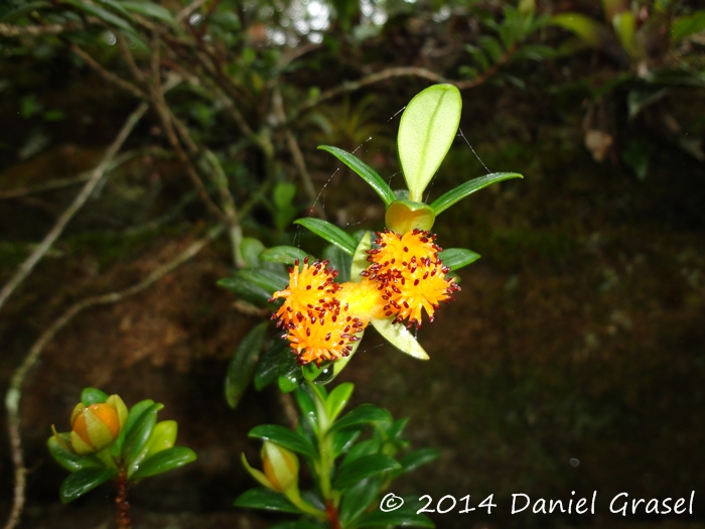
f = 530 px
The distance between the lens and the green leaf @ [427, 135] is 0.121 m.
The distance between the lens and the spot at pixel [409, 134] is 0.121 m.
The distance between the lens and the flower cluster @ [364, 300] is 0.126 m.
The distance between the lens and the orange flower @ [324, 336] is 0.117 m.
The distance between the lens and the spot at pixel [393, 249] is 0.118 m.
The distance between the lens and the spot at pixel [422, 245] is 0.119 m.
